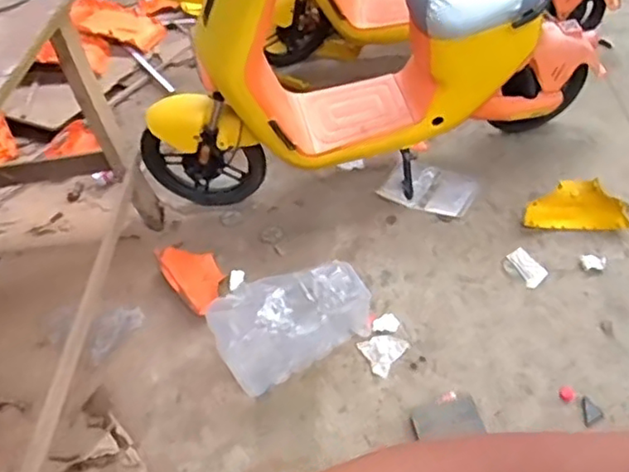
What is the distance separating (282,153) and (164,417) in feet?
2.559

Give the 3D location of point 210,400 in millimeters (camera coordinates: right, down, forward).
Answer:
(-255, 408, 1568)

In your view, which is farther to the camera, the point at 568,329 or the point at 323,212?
the point at 323,212

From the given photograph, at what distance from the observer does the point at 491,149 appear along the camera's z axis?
209.3 cm

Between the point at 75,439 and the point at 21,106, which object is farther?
the point at 21,106

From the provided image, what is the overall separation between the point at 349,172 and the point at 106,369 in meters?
0.978

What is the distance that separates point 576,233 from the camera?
176.0 cm

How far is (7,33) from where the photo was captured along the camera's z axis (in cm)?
138.7

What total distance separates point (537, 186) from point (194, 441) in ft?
4.432

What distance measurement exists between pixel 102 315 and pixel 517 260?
116.2 centimetres

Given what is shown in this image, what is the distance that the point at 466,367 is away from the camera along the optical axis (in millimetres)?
1520

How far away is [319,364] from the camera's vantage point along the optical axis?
5.281ft

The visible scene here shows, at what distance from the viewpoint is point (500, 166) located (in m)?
2.094

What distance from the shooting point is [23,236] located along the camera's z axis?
2.222 meters

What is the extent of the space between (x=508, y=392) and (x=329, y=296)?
0.479 m

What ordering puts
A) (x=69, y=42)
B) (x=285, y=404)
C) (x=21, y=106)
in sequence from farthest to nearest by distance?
(x=21, y=106)
(x=69, y=42)
(x=285, y=404)

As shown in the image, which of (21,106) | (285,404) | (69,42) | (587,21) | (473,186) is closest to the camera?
(285,404)

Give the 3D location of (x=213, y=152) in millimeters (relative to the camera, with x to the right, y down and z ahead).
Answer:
(-290, -244, 1873)

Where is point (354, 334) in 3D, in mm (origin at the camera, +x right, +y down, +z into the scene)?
(107, 257, 1612)

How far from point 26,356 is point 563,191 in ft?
5.313

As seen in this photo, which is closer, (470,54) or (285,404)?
(285,404)

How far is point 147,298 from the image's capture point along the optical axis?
1905mm

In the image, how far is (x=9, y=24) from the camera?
1.422 meters
